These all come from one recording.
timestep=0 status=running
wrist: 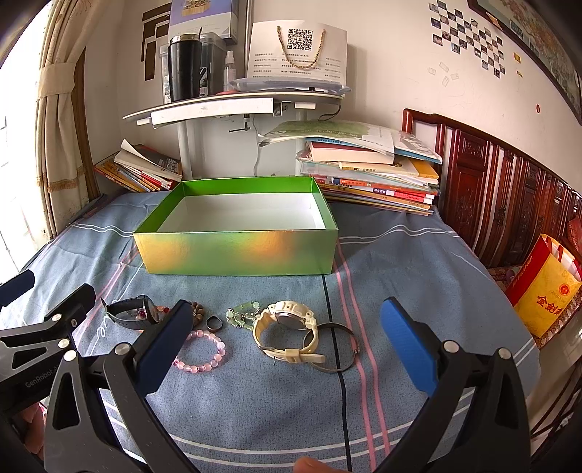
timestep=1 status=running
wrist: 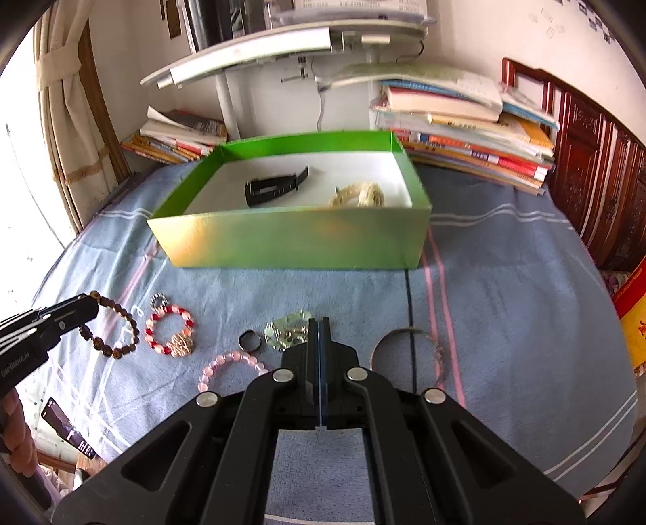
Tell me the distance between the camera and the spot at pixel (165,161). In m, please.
approximately 0.519 meters
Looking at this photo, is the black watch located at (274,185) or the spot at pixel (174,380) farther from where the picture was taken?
the black watch located at (274,185)
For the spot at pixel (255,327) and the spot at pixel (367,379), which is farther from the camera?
the spot at pixel (255,327)
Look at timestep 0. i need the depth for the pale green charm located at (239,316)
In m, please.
approximately 0.240 meters
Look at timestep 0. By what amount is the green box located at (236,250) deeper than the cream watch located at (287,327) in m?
approximately 0.041 meters
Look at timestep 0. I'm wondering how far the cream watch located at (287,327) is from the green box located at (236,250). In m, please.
approximately 0.112 meters
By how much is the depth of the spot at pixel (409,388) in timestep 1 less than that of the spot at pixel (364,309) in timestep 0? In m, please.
0.097 meters
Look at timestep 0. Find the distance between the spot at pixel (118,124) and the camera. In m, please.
approximately 0.568 meters
